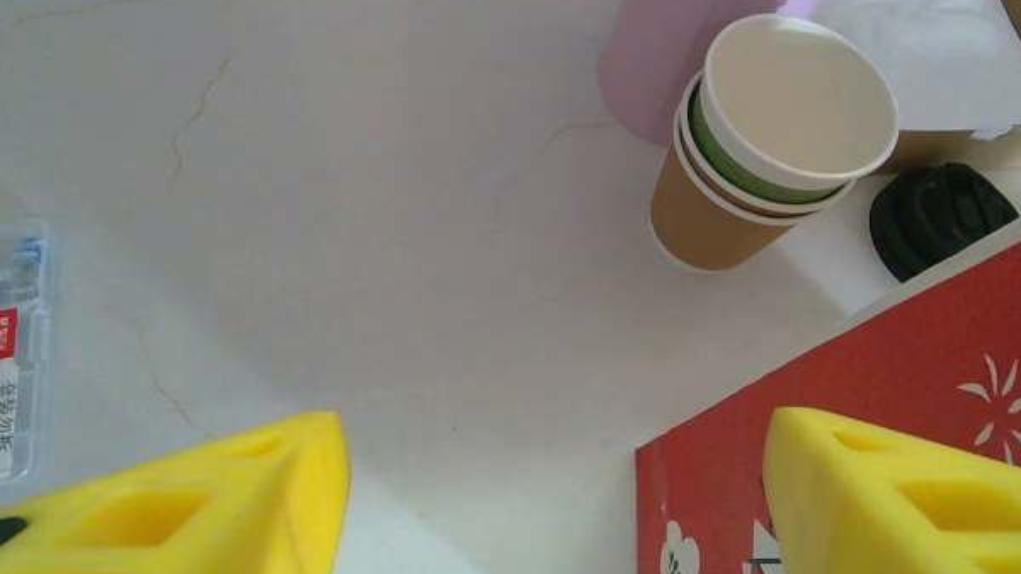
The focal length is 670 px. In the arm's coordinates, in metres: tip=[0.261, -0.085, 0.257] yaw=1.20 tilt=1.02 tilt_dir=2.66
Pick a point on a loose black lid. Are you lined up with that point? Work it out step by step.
Loose black lid: at (941, 218)
Where the gripper would land if lowered straight down: (466, 559)
Offset right in the image ≈ 0.268 m
Offset up in the image ≈ 0.174 m
Image right, in the arm's axes = (cos(yaw), sin(yaw)) = (cos(1.20), sin(1.20)) = (0.362, 0.932)
Image up, in the arm's axes = (-sin(yaw), cos(yaw)) = (-0.932, 0.362)
Move = offset right * image right + offset up * image up = 0.268 * (0.362, 0.932) + 0.174 * (-0.932, 0.362) = (-0.065, 0.313) m
Goal = tip + move = (0.261, -0.085) + (-0.065, 0.313) = (0.196, 0.228) m
Distance to move = sqrt((-0.065)^2 + 0.313^2) = 0.320 m
Lined up (within 0.02 m)? 0.320 >= 0.02, so no
